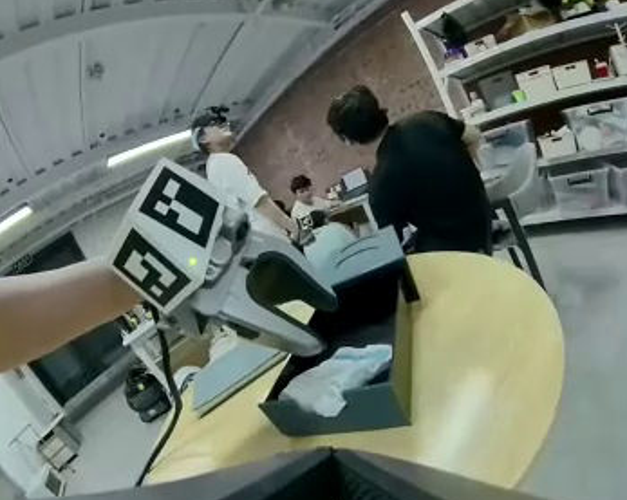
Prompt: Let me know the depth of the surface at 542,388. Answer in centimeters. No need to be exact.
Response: Somewhere near 14 cm.

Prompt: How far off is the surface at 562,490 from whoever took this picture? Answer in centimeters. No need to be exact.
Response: Depth: 38 cm.

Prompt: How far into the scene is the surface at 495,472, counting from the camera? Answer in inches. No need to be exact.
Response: Estimated at 4 in.

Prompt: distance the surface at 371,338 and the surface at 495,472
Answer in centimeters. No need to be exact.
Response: Roughly 22 cm.

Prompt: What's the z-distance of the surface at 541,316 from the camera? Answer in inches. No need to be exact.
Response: Estimated at 8 in.

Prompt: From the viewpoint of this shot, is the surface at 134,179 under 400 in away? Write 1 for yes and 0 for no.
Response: 1

